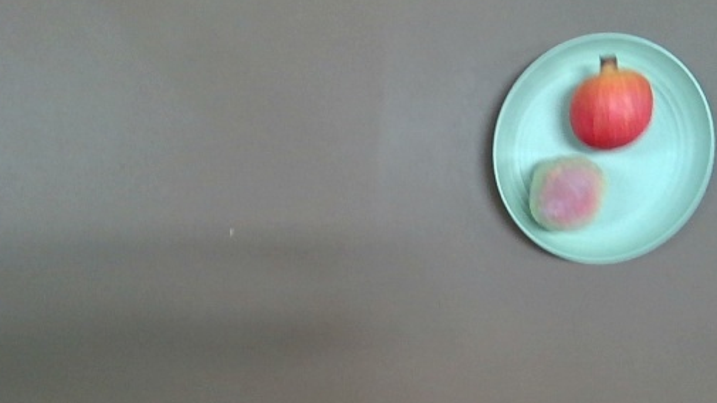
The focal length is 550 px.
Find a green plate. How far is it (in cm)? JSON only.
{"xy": [658, 176], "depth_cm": 57.1}
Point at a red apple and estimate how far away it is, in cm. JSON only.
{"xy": [611, 114], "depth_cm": 50.2}
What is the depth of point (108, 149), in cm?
56.5
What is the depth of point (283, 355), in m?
0.602
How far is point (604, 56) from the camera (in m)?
0.551
